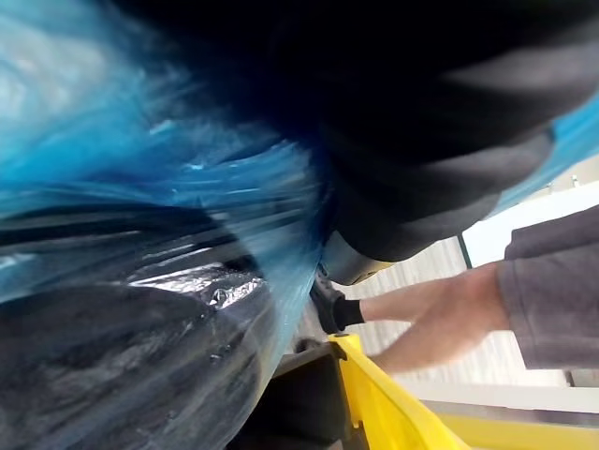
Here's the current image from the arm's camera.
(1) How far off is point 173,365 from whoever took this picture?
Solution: Roughly 89 millimeters
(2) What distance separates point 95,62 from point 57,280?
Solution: Roughly 56 millimeters
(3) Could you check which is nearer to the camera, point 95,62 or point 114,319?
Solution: Point 95,62
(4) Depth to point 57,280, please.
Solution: Roughly 75 millimeters
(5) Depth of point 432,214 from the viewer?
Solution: Roughly 78 millimeters
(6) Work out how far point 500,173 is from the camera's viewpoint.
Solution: Roughly 64 millimeters
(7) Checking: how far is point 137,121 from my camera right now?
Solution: Roughly 69 millimeters
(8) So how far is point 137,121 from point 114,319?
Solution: Roughly 55 millimeters
